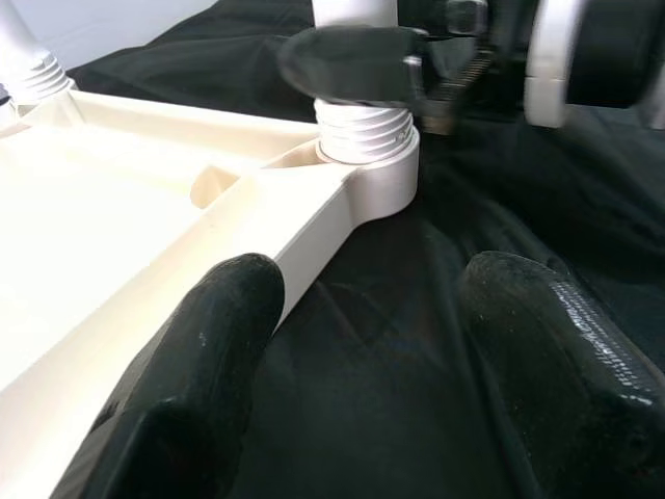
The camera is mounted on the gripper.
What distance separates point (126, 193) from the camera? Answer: Approximately 282 mm.
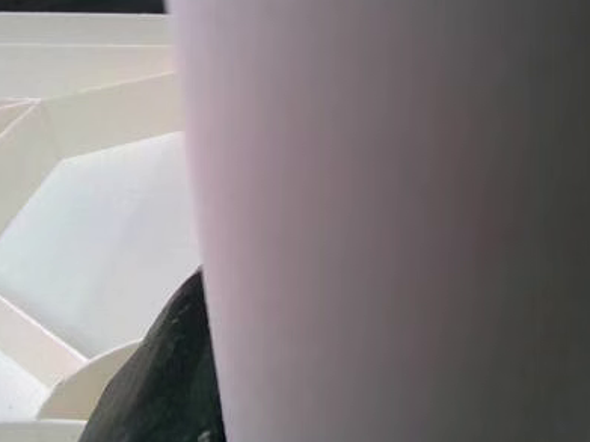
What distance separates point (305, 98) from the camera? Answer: Approximately 48 mm.
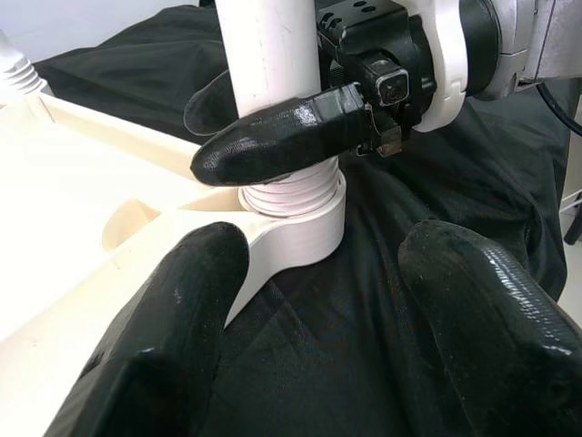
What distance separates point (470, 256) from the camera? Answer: Approximately 72 mm.
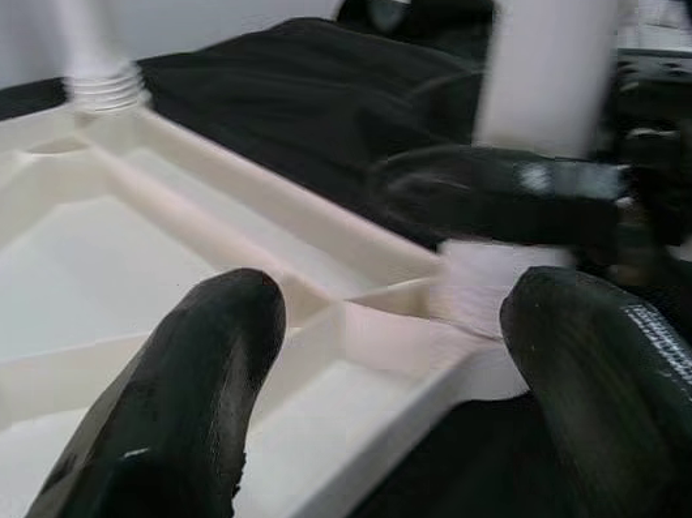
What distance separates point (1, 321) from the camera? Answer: Approximately 252 mm.
